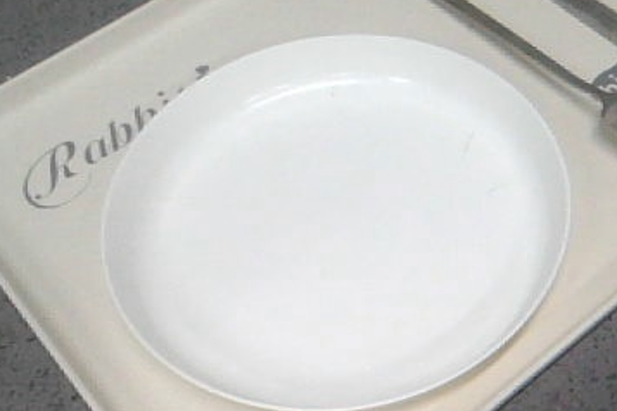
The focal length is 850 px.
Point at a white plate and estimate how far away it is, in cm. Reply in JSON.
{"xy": [336, 223], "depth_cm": 35.1}
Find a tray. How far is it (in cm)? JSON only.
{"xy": [52, 133], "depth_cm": 38.6}
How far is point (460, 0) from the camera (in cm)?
41.3
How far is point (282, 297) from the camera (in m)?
0.33
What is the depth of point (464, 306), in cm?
32.7
